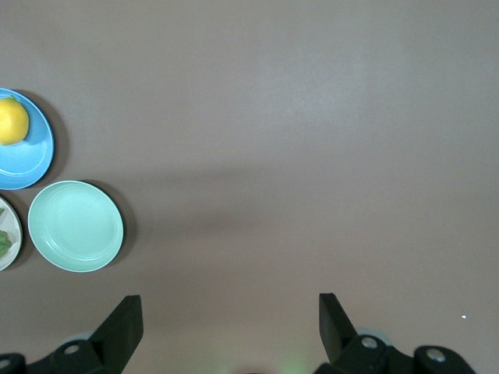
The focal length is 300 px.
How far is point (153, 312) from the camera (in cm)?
68.4
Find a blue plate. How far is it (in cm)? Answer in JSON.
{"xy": [30, 164], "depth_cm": 61.2}
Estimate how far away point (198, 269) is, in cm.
65.7
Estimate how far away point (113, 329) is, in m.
0.12
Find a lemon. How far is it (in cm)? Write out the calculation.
Location: (12, 121)
Opposite edges: (14, 98), (14, 143)
Apparent span = 143 - 98 = 45 px
True span ≈ 8.3 cm
Depth = focal length × true span / apparent span = 300 × 8.3 / 45 = 55.3 cm
